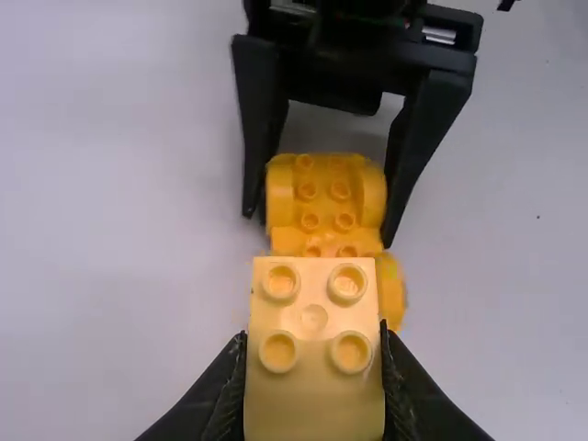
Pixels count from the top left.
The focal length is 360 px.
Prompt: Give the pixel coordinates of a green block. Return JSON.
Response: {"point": null}

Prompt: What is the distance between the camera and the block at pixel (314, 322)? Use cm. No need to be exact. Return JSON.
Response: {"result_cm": 9}

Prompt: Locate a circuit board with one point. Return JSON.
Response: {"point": null}

